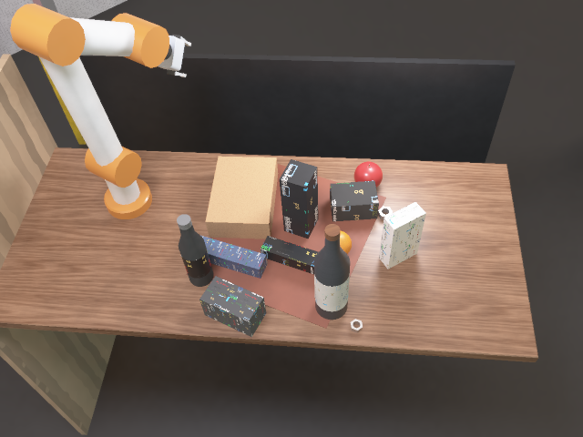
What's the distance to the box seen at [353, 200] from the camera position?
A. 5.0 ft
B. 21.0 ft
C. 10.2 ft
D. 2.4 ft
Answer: A. 5.0 ft
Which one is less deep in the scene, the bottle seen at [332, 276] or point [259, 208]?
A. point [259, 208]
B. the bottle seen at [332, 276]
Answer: B. the bottle seen at [332, 276]
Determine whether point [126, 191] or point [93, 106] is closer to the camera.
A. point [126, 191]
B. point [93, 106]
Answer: B. point [93, 106]
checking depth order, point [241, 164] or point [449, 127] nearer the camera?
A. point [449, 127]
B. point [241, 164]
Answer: B. point [241, 164]
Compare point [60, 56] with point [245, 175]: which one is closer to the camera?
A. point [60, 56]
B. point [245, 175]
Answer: A. point [60, 56]
